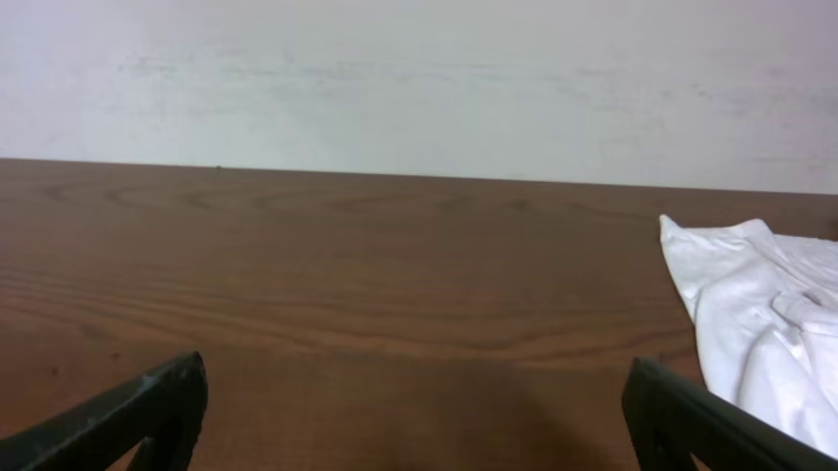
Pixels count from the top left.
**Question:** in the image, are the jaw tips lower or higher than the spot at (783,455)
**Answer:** Higher

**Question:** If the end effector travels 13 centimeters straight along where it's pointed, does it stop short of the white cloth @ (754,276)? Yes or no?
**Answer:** Yes

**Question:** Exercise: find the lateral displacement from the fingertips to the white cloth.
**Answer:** Right: 31.5 centimeters

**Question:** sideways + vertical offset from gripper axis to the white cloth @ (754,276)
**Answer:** Right: 31.5 centimeters, then down: 12.8 centimeters

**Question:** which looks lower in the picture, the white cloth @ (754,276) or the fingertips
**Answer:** The fingertips

